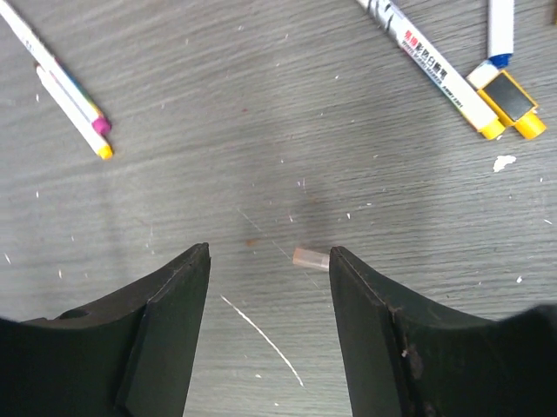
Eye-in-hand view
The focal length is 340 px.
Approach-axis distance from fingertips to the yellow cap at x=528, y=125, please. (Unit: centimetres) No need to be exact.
about 5 centimetres
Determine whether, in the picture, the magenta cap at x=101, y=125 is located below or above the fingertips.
above
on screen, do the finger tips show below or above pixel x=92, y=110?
below
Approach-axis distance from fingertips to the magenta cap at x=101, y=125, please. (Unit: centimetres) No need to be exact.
about 11 centimetres
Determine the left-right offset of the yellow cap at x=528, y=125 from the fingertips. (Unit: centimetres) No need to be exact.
right 12 centimetres
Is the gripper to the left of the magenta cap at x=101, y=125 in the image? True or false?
false
